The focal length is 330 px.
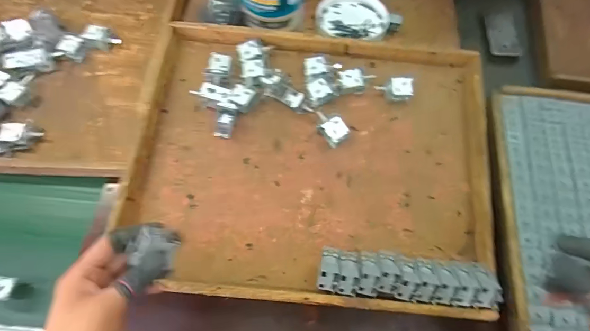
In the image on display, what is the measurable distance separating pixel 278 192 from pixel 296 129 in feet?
0.328

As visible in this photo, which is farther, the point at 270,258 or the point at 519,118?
the point at 519,118

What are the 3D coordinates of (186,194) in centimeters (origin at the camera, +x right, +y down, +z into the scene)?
(-15.2, 4.1, 47.3)

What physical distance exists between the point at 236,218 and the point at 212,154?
0.103 m

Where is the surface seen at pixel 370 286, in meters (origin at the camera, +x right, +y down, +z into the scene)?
(0.091, 0.145, 0.392)

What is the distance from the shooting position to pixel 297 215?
468mm

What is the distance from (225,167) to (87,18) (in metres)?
0.404

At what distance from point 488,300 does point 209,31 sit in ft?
1.786

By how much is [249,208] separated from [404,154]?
0.242 meters

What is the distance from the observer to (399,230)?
1.518 ft

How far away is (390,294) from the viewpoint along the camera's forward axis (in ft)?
1.313

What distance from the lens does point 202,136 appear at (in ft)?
1.654

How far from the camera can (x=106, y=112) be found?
549 mm

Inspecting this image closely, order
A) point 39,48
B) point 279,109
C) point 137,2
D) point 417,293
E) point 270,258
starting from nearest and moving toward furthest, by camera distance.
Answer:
point 417,293, point 270,258, point 279,109, point 39,48, point 137,2

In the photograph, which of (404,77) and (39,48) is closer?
(404,77)

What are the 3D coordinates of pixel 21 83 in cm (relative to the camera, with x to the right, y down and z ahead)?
(-43.1, -13.0, 54.9)

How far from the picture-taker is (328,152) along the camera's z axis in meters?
0.497

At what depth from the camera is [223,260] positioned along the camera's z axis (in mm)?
449

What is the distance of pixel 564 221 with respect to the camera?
0.454 metres

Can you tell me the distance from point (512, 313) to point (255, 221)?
0.364 meters

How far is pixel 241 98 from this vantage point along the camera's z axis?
494 millimetres

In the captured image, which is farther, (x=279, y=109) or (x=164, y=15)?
(x=164, y=15)

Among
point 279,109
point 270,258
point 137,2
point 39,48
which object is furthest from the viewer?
point 137,2
